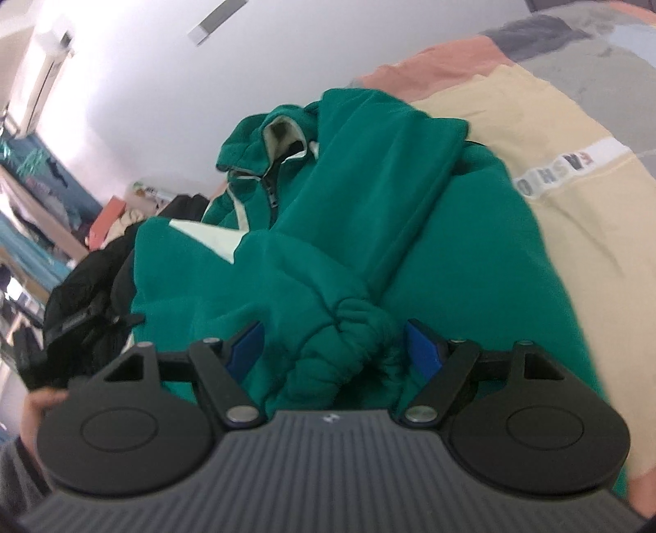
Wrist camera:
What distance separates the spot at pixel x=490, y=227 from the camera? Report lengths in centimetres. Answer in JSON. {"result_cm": 15.6}
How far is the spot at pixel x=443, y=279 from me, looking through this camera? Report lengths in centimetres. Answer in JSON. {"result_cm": 16.0}
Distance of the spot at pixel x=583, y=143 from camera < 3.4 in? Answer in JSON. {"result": false}
